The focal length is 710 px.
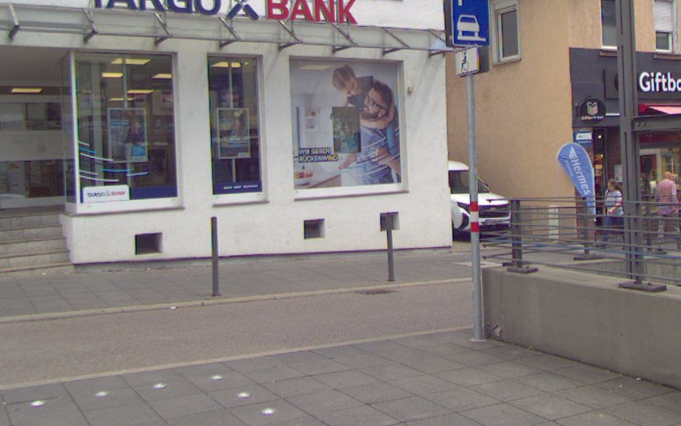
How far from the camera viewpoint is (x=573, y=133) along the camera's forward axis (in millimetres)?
16692

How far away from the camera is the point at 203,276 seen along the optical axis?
10415mm

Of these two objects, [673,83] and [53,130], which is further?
[673,83]

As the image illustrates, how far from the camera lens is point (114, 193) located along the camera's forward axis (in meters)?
11.7

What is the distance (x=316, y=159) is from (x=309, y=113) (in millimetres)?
847

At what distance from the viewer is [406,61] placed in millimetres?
14241

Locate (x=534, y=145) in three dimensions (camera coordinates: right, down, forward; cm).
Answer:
(485, -163, 1768)

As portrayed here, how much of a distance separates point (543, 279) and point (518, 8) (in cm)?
1329

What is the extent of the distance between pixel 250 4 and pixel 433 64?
414cm

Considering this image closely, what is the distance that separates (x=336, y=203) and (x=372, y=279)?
3.36 m

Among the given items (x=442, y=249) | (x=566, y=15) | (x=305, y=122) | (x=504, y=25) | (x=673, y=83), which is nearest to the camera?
(x=305, y=122)

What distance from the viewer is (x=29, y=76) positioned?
14.6m

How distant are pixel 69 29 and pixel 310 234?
5.39 metres

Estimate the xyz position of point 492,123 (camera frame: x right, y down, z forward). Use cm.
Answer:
(408, -230, 1893)

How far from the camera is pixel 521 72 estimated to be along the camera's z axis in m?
17.8

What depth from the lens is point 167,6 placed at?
451 inches

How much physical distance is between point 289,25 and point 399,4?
259 centimetres

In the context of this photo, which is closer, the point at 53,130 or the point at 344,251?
the point at 344,251

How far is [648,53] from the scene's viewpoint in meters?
18.1

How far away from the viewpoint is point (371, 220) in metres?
14.0

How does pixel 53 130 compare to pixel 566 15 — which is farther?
pixel 566 15

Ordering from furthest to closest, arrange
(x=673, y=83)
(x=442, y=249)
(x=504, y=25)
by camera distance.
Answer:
(x=504, y=25)
(x=673, y=83)
(x=442, y=249)

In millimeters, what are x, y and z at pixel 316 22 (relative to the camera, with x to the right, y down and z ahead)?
(-444, -3436, 13159)
